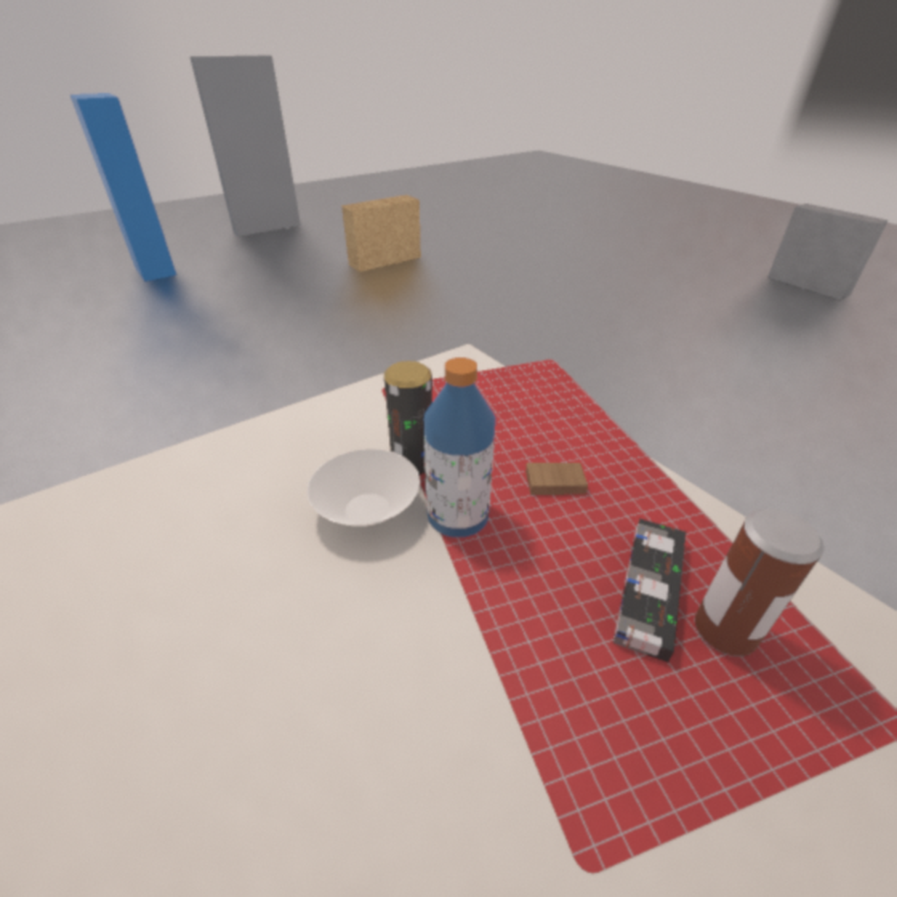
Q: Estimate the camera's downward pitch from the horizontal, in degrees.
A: 39°
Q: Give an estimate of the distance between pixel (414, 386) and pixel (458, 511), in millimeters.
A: 139 mm
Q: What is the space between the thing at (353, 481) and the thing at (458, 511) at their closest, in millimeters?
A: 8 mm
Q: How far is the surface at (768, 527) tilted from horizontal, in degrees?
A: 0°
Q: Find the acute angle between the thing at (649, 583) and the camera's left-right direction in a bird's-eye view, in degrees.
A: 67°
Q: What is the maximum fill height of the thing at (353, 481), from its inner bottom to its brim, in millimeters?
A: 38 mm
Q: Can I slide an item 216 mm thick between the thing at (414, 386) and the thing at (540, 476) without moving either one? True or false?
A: False
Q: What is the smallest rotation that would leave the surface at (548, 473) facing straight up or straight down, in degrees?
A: 0°
